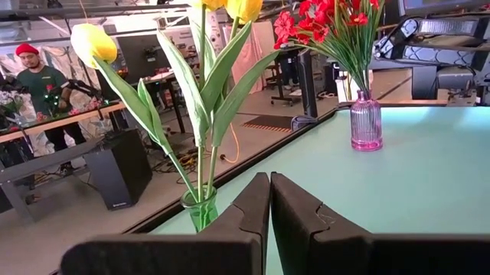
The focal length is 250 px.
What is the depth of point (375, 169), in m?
0.452
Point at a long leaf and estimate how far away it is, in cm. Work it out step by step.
Location: (233, 100)
Endpoints: (212, 138), (264, 56)
Apparent span = √((264 - 212)² + (138 - 56)²) = 97 px
Real span ≈ 8.9 cm
Distance = focal length · real span / apparent span = 250 · 8.9 / 97 = 22.9 cm
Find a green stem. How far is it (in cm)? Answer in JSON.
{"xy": [215, 148], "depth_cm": 23.2}
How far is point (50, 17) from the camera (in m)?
3.701
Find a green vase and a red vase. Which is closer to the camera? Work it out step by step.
Green vase: at (203, 211), depth ≈ 23.1 cm
Red vase: at (366, 133), depth ≈ 52.2 cm
Compare the depths: 23.1 < 52.2
Answer: green vase
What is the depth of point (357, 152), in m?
0.529
